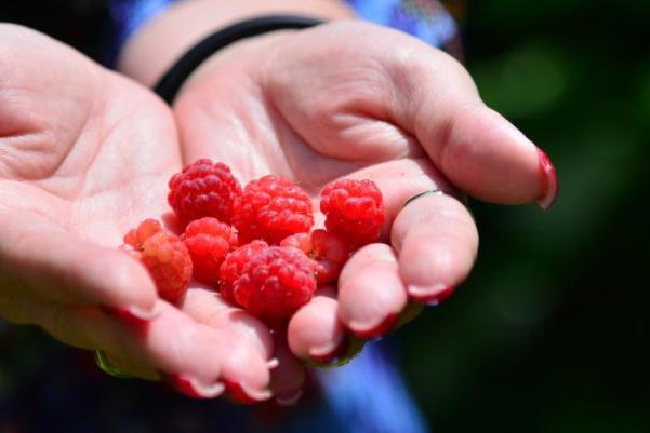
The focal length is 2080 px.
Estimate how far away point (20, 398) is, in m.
0.592
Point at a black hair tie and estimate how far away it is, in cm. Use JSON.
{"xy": [221, 43], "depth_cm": 55.0}
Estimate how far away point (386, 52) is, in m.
0.502
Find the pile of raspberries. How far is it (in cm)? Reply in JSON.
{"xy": [255, 237], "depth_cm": 50.9}
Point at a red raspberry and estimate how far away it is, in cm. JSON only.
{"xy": [268, 280], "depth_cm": 47.7}
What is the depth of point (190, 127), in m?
0.534
